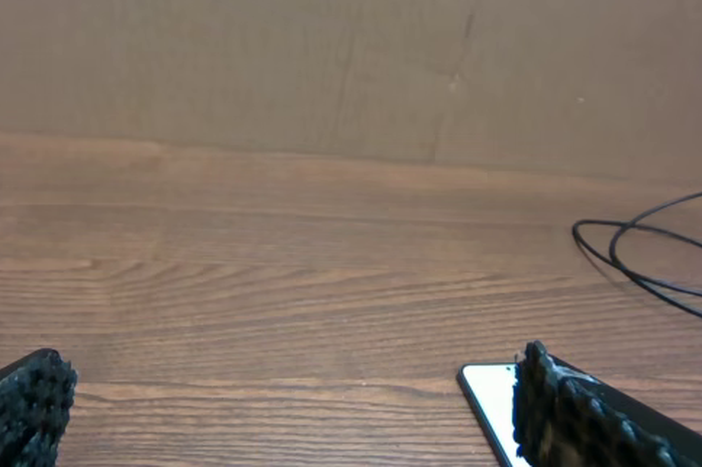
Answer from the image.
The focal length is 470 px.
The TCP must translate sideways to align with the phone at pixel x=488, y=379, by 13.1 cm right.
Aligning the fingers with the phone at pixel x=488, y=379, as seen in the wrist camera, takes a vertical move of 17.6 cm down.
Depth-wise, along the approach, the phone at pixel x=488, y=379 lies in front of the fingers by 16.6 cm.
